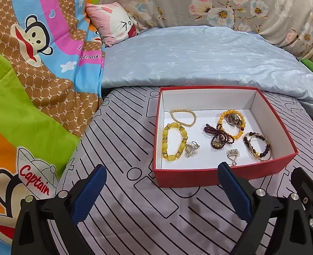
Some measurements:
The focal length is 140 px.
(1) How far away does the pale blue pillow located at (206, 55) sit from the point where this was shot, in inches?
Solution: 18.6
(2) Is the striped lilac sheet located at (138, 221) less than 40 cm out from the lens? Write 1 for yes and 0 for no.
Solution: 1
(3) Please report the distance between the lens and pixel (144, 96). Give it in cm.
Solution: 37.4
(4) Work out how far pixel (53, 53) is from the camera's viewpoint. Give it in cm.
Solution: 34.3
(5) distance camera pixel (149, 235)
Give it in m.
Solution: 0.156
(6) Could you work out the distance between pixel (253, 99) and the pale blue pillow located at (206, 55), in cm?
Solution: 29.5
